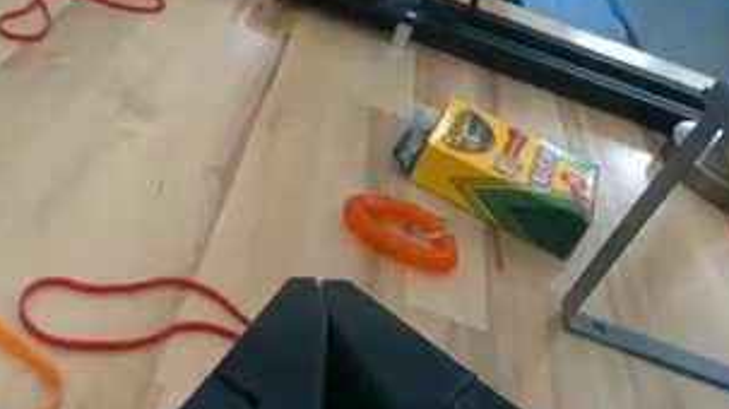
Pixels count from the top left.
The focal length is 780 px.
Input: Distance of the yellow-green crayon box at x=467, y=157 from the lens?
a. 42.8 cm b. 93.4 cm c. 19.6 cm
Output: a. 42.8 cm
